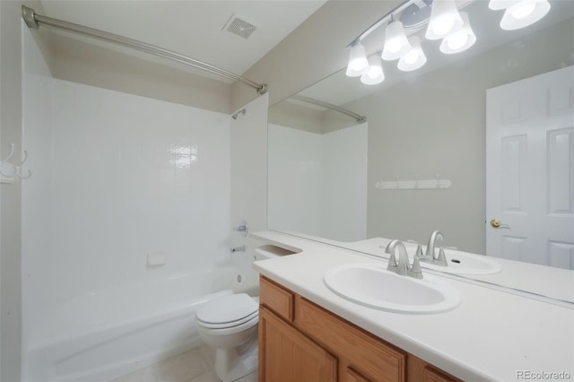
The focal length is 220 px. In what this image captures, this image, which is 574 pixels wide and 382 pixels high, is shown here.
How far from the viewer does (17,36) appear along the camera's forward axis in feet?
3.84

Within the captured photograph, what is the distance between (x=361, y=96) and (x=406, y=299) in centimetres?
108

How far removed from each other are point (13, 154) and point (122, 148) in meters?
0.85

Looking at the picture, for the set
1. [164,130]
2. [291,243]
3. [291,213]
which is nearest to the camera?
[291,243]

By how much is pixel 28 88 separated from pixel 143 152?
80 cm

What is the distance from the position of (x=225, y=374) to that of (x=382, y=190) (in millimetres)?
1499

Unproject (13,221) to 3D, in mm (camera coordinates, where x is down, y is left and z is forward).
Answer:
(159, 1407, 1114)

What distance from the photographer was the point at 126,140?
1951 mm

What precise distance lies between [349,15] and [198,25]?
3.58 feet

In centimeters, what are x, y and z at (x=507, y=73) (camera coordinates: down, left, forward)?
(-42, -80, 79)

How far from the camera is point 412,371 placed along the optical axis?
524mm

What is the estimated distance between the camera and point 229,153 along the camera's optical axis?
2.50m

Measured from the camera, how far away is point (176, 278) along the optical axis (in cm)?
213

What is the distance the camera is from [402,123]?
112cm

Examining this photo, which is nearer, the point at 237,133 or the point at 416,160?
the point at 416,160

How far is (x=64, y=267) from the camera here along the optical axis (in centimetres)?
171

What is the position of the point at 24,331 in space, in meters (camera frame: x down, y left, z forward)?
(0.77, 1.45, 1.20)

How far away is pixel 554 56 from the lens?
70 centimetres

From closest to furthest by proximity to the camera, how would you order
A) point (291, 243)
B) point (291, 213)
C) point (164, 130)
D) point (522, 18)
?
point (522, 18) → point (291, 243) → point (291, 213) → point (164, 130)

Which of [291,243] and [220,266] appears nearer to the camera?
[291,243]

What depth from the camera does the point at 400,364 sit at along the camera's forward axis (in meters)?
0.53

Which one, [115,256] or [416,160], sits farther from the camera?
[115,256]

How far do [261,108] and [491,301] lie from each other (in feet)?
6.46
